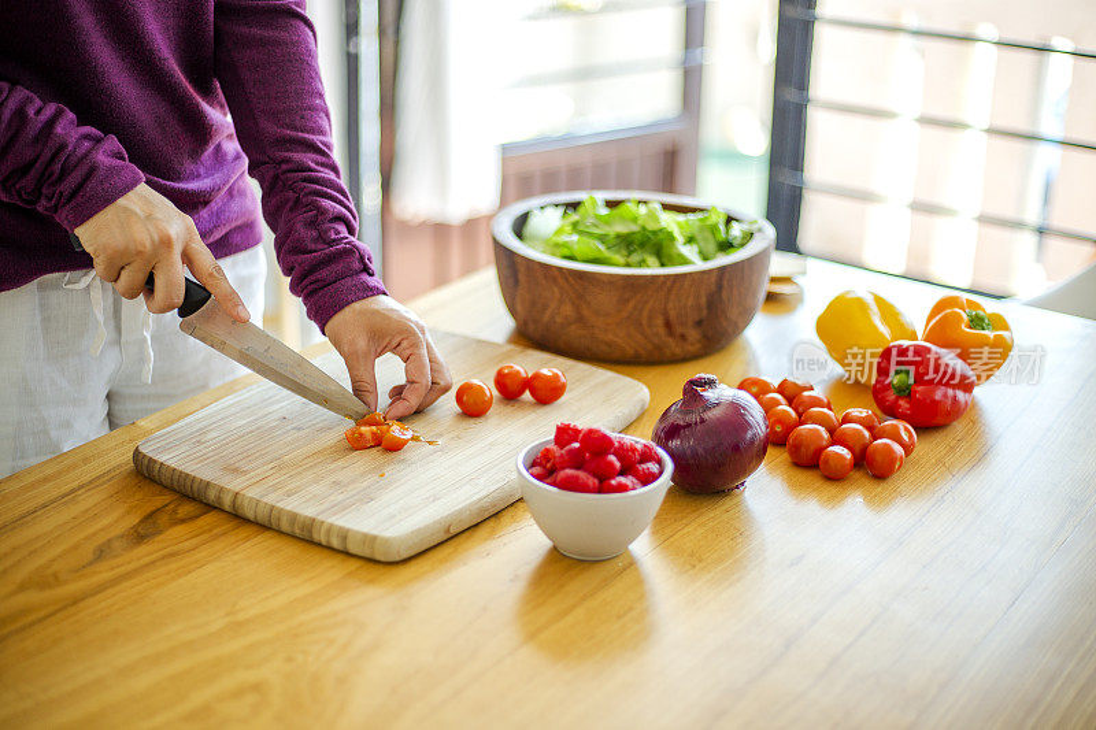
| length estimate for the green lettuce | 0.23 metres. |
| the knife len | 0.29 metres. |
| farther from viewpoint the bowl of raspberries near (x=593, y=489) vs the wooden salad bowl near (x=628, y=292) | The wooden salad bowl. |
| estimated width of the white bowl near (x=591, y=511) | 0.10 metres. |
